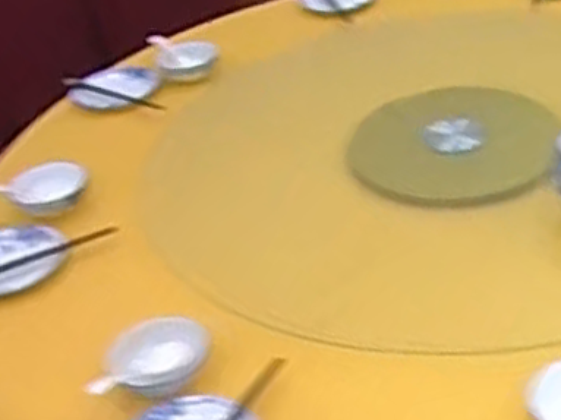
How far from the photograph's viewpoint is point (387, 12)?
186.8 centimetres

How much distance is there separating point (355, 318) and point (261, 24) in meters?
0.687

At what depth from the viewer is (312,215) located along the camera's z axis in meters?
1.495

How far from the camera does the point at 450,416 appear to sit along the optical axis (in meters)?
1.007

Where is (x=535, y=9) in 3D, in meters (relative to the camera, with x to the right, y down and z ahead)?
(0.495, -0.390, 1.820)

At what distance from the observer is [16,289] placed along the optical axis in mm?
1380

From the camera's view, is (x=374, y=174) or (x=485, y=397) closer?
(x=485, y=397)

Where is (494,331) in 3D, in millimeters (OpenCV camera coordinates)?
(341, 194, 1508)

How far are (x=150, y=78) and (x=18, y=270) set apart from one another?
2.157 ft

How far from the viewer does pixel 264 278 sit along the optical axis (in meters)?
1.500

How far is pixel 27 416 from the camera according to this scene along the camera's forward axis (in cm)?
129.6

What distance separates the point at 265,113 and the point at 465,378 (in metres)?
0.673

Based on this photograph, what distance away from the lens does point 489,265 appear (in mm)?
1500

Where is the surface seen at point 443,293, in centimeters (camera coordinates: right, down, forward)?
(25.9, 13.3, 151.0)

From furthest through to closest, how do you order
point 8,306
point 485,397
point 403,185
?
1. point 403,185
2. point 8,306
3. point 485,397

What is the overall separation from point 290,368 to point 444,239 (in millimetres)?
497

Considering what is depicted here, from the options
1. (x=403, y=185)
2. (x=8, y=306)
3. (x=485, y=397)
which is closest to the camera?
(x=485, y=397)

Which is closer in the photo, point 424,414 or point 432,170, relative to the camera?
point 424,414

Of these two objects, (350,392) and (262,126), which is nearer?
(350,392)

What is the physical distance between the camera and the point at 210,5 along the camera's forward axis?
2.634m

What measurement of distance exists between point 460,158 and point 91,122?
637 mm

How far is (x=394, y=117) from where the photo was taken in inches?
55.55

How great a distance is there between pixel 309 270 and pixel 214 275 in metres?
0.146
